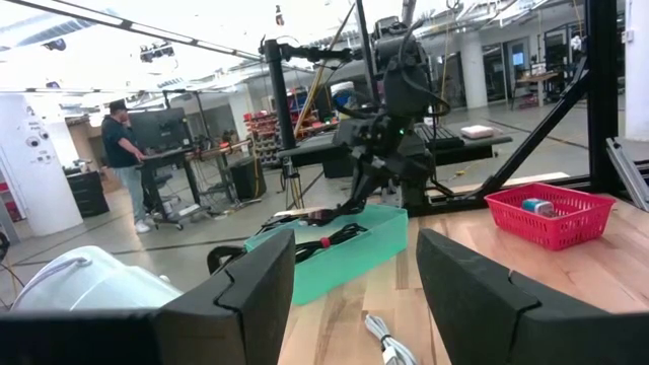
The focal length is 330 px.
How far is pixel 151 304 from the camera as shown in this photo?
0.323 metres

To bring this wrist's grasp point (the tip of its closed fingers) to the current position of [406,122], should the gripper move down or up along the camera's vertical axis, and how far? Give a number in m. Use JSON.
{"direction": "up", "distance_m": 0.113}

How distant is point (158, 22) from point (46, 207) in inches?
107.74

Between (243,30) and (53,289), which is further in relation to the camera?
(243,30)

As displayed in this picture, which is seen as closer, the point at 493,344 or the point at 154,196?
the point at 493,344

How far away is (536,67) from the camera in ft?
13.635

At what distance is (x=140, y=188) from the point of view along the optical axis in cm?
361.0

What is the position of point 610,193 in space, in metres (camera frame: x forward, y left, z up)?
(0.629, -0.549, -0.014)

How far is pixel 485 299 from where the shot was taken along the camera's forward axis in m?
0.068

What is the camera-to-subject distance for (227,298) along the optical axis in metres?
0.061

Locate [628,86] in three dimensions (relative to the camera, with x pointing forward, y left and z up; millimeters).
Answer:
(3084, -2854, 941)

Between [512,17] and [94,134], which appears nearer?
[512,17]

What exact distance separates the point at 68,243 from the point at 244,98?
9.343ft

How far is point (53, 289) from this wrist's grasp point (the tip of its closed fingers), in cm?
34.8

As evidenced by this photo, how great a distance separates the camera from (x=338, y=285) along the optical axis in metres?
0.523

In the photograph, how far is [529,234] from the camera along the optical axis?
0.519 meters

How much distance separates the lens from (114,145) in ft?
11.113

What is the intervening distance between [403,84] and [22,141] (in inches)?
205.71

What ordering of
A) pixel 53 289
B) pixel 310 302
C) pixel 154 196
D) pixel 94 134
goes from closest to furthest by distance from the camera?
pixel 53 289 → pixel 310 302 → pixel 154 196 → pixel 94 134

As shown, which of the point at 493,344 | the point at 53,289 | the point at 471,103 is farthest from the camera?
the point at 471,103

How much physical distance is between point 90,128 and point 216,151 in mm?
2323

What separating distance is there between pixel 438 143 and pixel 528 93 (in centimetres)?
395.4

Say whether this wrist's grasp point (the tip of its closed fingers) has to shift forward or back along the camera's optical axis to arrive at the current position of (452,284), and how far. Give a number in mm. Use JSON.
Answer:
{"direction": "back", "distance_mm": 28}

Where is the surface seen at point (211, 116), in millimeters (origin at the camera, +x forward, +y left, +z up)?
(4649, 1645, 990)

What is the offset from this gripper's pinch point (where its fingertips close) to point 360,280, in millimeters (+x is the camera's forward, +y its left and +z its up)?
(416, -43, -132)

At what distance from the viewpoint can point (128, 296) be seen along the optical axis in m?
0.321

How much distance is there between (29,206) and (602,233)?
542.6 cm
